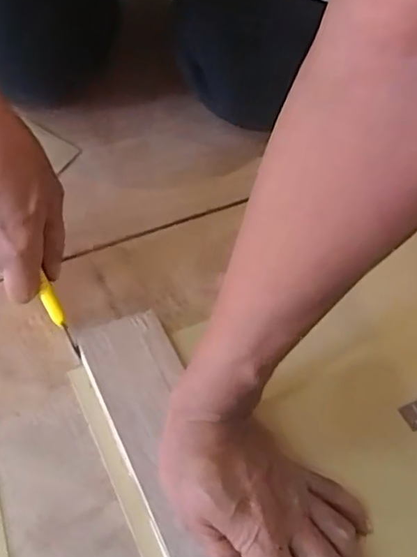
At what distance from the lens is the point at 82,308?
1.417 ft

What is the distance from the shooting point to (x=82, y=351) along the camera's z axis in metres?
0.398

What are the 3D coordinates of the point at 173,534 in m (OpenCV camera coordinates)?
(-0.022, 0.156, 0.337)

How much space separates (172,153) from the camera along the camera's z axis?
554 millimetres

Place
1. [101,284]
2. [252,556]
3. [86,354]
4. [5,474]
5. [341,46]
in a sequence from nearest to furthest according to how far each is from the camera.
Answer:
[341,46]
[252,556]
[5,474]
[86,354]
[101,284]

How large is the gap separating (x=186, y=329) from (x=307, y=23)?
0.269m

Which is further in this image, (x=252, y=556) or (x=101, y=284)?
(x=101, y=284)

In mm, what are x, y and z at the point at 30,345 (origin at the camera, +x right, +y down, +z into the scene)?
(-136, 52, 410)

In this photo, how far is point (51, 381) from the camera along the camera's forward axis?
0.398 m

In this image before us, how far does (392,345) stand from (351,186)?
270 mm

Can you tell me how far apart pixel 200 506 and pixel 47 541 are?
103 millimetres

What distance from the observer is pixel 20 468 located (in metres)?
0.358

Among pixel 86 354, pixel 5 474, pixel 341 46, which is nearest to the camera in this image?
pixel 341 46

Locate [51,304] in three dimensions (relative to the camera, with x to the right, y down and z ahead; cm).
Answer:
(-11.3, 1.9, 38.9)

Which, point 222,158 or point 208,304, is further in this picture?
point 222,158

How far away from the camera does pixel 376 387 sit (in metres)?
0.452

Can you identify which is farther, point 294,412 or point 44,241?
point 294,412

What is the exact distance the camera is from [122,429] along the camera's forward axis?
0.368 meters

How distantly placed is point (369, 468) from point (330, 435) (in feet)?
0.107

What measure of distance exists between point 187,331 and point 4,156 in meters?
0.188

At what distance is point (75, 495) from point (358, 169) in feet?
0.870

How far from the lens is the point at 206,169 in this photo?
0.553m

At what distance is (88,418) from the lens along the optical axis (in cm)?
38.8
